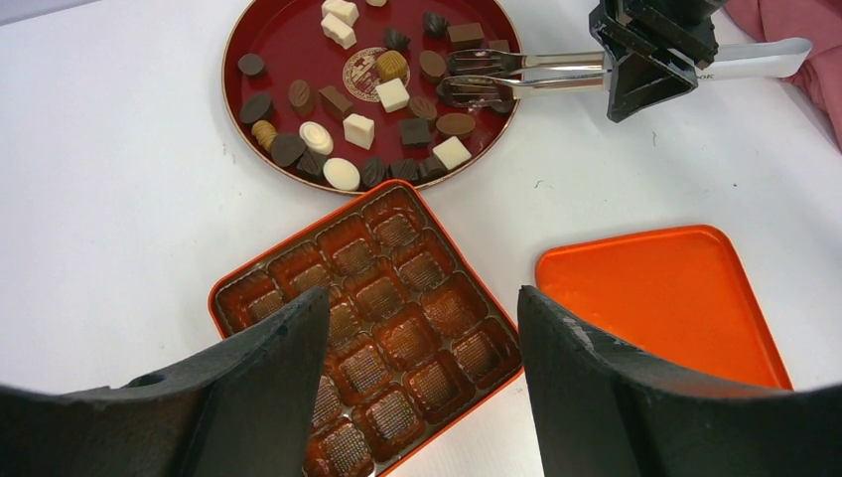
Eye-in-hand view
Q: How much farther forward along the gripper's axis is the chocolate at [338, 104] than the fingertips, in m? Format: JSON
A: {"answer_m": 0.282}
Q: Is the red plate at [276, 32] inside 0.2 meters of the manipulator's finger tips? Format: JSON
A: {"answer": false}
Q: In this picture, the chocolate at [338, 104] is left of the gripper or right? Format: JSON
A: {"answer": "left"}
